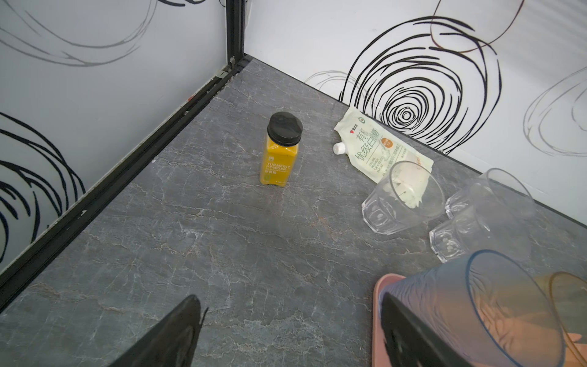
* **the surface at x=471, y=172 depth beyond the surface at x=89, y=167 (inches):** 7.5
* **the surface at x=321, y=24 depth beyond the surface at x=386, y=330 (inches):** 13.6
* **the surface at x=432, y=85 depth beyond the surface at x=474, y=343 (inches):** 11.0
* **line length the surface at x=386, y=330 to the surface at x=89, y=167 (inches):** 15.5
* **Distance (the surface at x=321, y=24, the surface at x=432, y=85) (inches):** 10.3
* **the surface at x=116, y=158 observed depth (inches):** 12.8
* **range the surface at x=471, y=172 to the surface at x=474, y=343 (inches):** 17.8
